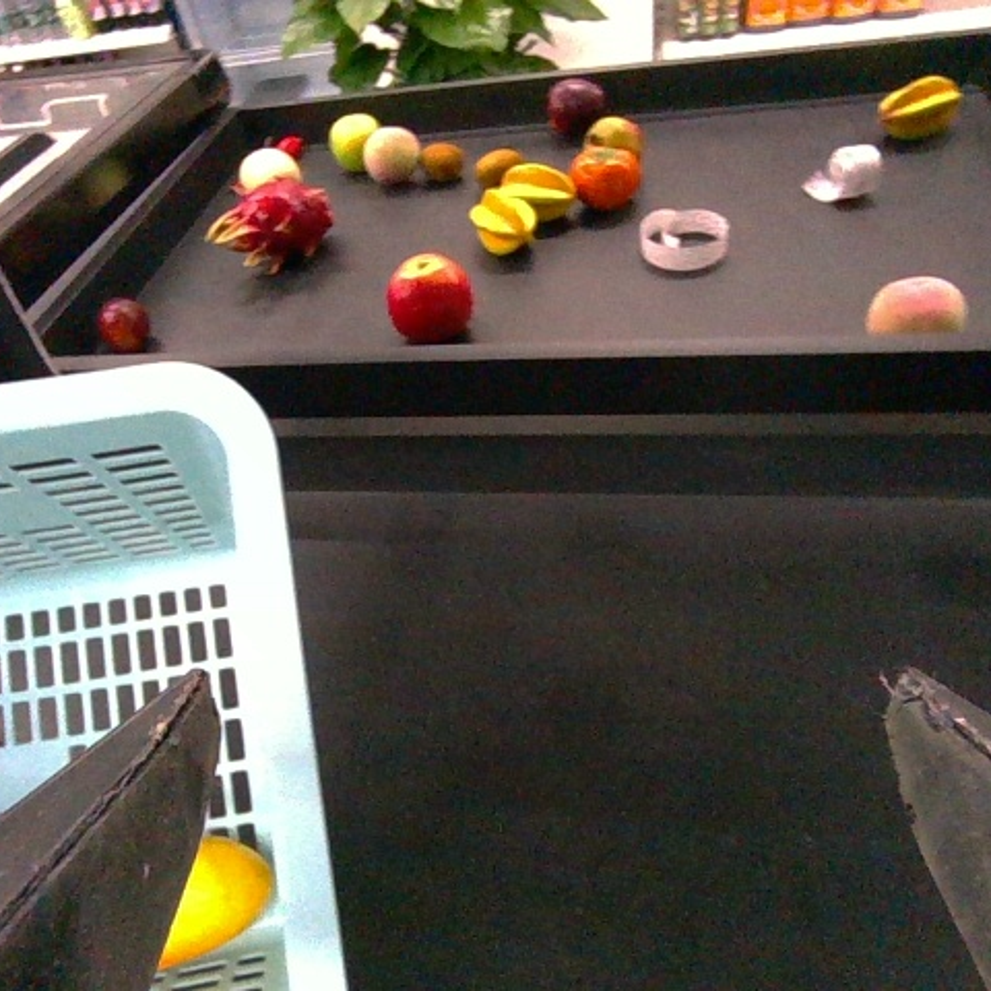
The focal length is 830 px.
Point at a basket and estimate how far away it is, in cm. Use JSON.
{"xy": [46, 546], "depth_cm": 40.4}
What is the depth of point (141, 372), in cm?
28.8
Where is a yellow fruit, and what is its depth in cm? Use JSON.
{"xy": [917, 112], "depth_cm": 100.9}
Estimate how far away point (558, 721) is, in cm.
56.1
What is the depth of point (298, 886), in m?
0.244
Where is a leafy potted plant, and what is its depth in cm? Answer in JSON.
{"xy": [500, 42], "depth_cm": 170.9}
